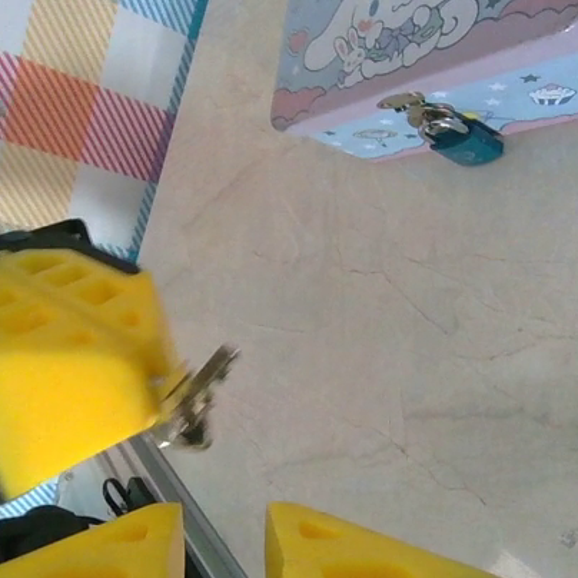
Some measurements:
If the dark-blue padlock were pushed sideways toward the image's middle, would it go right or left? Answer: Left
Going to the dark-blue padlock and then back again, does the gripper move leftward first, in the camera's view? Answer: No
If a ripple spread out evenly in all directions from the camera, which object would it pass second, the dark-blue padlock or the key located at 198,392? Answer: The dark-blue padlock
